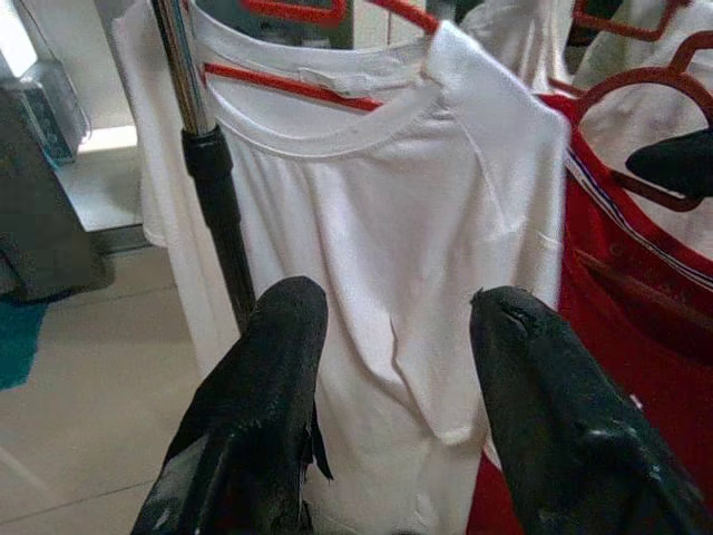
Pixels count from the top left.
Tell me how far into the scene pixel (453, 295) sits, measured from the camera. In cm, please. 31.7
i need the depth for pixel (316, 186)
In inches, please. 12.7
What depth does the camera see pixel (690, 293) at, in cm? 27.8
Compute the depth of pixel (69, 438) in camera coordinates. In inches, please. 35.3
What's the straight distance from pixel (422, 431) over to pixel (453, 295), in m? 0.195
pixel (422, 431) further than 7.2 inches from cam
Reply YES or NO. YES
